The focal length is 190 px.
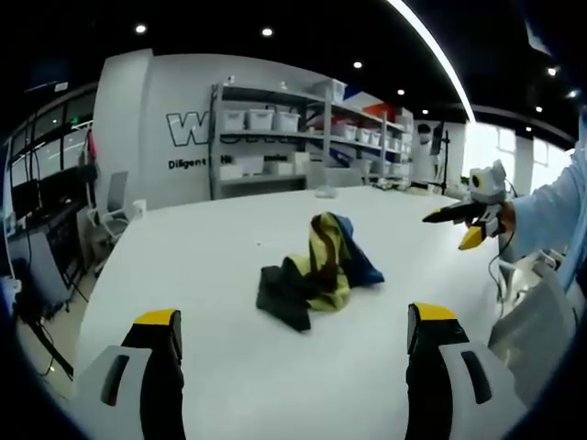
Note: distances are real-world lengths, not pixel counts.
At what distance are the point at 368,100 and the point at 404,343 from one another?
4720mm

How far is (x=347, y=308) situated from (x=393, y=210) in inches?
29.90

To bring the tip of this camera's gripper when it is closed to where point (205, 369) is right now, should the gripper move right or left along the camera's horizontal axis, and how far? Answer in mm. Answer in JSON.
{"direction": "left", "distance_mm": 117}

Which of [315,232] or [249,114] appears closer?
[315,232]

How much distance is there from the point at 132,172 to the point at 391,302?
267.4 centimetres

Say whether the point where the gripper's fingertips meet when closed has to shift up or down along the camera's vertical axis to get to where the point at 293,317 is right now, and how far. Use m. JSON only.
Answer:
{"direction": "down", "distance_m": 0.099}

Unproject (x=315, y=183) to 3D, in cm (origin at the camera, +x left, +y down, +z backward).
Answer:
(-21.3, -39.9, -214.9)

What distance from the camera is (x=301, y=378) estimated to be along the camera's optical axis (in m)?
0.184

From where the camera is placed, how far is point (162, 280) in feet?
1.109

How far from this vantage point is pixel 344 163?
372.7cm

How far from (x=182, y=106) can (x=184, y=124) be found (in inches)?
10.10

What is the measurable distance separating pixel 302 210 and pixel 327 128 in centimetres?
206.7

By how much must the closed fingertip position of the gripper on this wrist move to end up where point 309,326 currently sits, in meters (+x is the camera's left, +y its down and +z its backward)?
(-0.022, 0.110, -0.135)

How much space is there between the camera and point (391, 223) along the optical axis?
74.0cm

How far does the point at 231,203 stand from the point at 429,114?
6.275 meters

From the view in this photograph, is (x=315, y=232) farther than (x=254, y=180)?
No

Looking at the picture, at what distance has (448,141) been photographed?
155.8 cm

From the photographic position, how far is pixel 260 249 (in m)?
0.507

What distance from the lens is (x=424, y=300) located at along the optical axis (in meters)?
0.308

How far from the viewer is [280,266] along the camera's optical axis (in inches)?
17.22

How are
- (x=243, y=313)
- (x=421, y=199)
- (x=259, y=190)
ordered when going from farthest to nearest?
(x=259, y=190)
(x=421, y=199)
(x=243, y=313)

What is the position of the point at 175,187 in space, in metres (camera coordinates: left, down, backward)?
(1.608, -0.424, -2.201)

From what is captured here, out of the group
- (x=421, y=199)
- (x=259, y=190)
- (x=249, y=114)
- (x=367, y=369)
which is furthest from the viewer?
(x=259, y=190)

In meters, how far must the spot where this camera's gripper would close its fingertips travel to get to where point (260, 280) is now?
0.260

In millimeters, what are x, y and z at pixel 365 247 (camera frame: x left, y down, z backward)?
(-196, 82, -530)

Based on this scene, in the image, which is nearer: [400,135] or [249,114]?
[249,114]

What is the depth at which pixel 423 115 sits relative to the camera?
4.441 metres
